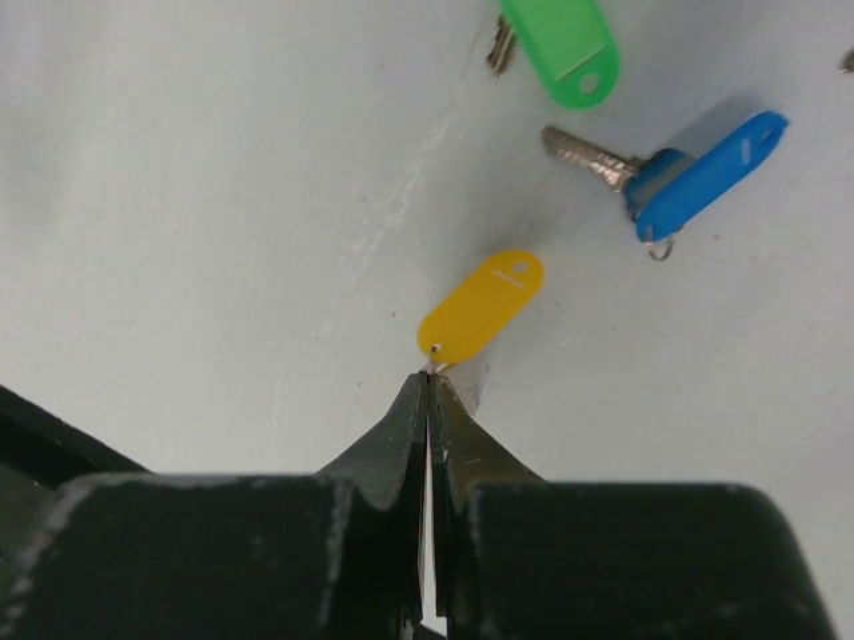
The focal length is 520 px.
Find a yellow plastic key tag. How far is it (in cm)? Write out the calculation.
Location: (505, 283)
Opposite edges: (431, 356), (533, 254)
Apparent span = sqrt((533 - 431)^2 + (356 - 254)^2) = 144 px
Real span ≈ 4.9 cm
Distance from the camera = focal length * real span / apparent span = 520 * 4.9 / 144 = 17.7 cm
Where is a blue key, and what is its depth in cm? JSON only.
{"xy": [665, 190], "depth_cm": 14.7}
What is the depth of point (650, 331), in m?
0.182
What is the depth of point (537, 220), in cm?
17.1
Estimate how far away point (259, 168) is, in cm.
17.5
